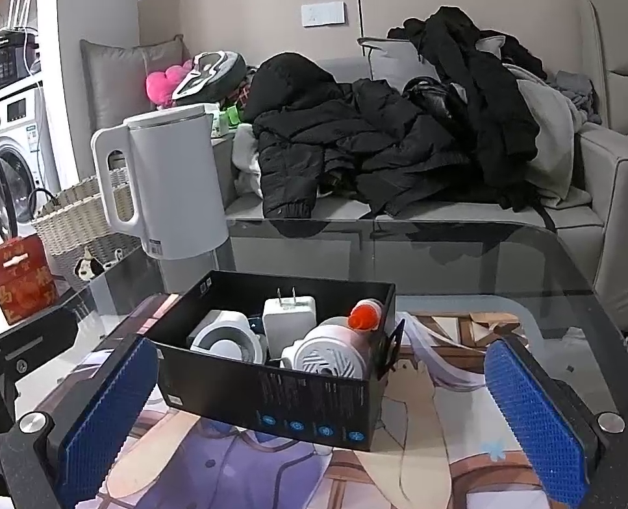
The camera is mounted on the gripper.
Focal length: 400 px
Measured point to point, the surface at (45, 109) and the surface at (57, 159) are 0.21 meters apart.
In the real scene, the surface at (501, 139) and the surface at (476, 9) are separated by 0.78 meters, point to point.
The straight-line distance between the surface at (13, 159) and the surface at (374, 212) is 1.50 meters.
